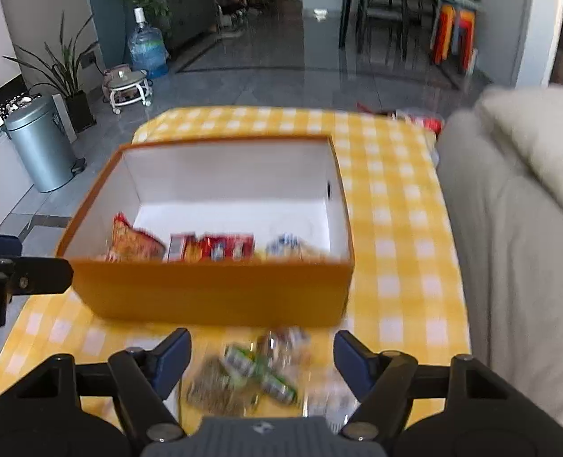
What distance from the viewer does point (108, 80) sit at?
5.751 feet

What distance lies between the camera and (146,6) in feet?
6.69

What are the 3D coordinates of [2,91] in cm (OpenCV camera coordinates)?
(-143.5, -77.0, 118.1)

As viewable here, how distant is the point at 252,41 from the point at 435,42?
1663 mm

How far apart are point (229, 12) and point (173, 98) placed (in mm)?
2724

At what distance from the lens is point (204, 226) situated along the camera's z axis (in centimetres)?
46.8

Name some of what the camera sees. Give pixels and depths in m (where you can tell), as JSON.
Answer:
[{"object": "water bottle", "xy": [146, 48]}, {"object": "grey bin", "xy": [41, 148], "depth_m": 1.130}]

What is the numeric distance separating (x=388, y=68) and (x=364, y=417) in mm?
2638

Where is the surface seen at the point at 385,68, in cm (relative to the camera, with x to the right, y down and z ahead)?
(78.4, -120.9, 222.4)

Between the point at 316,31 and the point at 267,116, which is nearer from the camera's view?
the point at 267,116

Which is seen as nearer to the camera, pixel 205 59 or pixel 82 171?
pixel 82 171

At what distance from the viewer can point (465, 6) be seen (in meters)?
1.84

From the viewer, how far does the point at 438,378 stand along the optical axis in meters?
0.08

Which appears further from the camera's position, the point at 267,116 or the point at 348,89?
the point at 348,89

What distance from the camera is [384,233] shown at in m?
0.45

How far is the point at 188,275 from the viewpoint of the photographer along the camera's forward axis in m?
0.28

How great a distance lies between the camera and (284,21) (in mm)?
3544

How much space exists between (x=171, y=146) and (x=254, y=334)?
27.0cm
